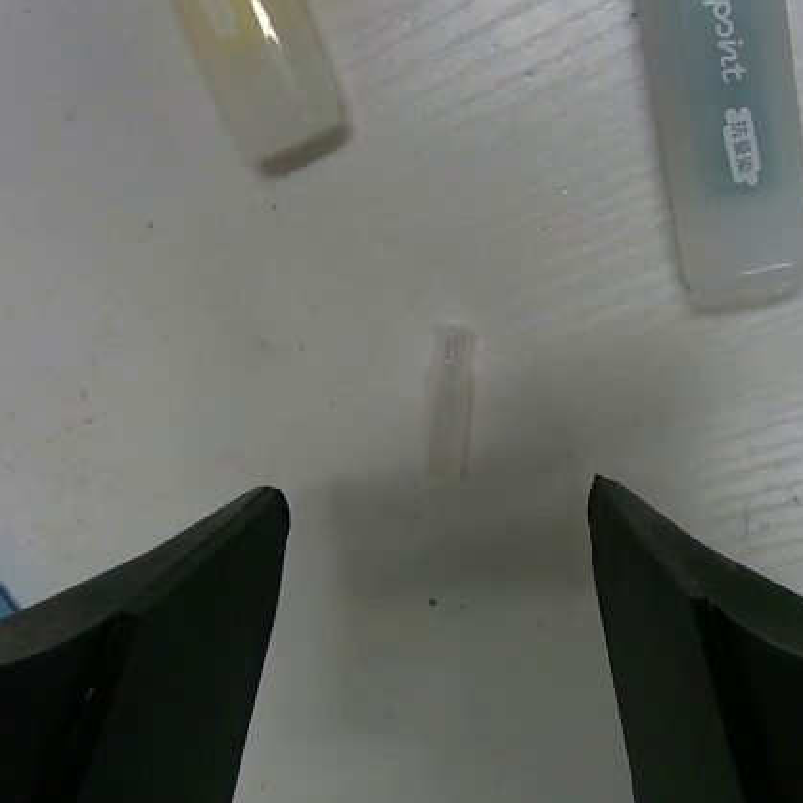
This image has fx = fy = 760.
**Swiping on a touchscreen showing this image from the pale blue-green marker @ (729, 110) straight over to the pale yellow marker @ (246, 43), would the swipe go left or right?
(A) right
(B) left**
B

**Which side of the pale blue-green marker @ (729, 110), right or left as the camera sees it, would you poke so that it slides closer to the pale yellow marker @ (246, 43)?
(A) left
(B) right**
B

